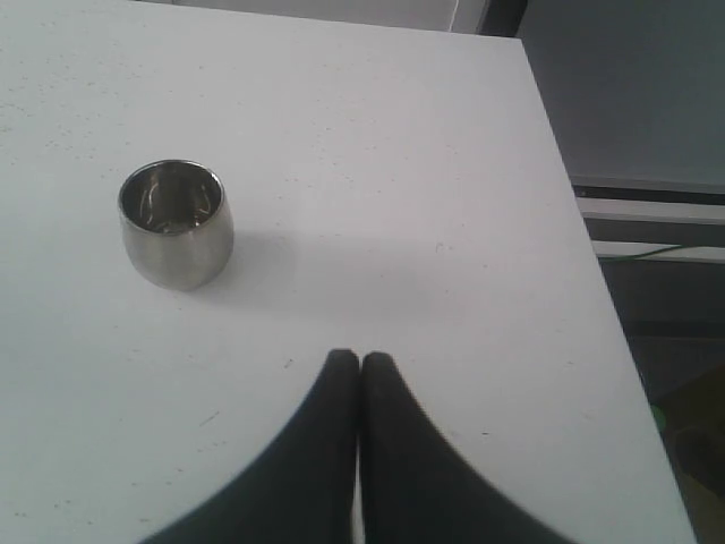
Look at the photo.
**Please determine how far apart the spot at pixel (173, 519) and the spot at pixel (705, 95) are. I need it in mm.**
1229 mm

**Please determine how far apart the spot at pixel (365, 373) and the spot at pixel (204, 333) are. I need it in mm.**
315 mm

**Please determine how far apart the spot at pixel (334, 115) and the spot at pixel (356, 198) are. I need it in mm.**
111 mm

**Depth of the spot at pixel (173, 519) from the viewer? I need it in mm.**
329 mm

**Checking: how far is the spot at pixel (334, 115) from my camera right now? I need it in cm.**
55.5 cm

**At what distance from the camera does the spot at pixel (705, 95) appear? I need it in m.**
1.135 m

